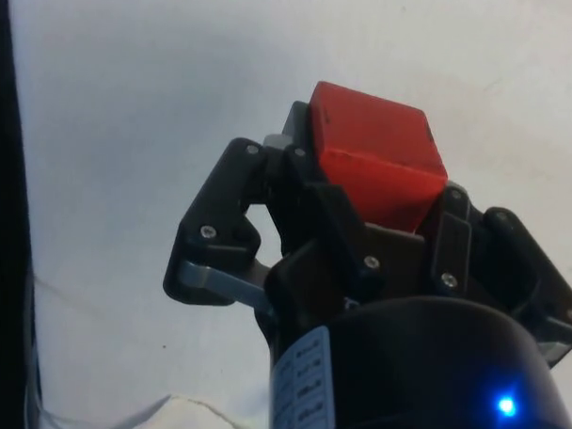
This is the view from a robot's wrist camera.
Based on this photo, what's the distance between the red cube located at (x=376, y=164) and the point at (x=201, y=14)? Report lengths in m. Tell me briefly.
Answer:
roughly 0.214 m
Quick one: the point at (x=151, y=357) or the red cube located at (x=376, y=164), which is farther out from the camera? Tell me briefly.
Answer:
My answer is the point at (x=151, y=357).
I want to know how far the point at (x=65, y=287) is from the camera. Report lengths in m. Tell me briefly.
Answer:
The camera is 0.517 m from the point at (x=65, y=287).
What distance is the point at (x=423, y=94) from the camera at? Report lengths in m. Tell me briefly.
Answer:
About 0.386 m.
Is the point at (x=64, y=216) more than 1 m from where the picture was taken? True or false?
Answer:
False.
Which is the more faraway one, the point at (x=105, y=120) or the point at (x=46, y=395)? Tell me briefly.
Answer:
The more distant is the point at (x=46, y=395).
depth of the point at (x=201, y=14)
Report lengths in m. Tell me briefly.
Answer:
0.352 m.
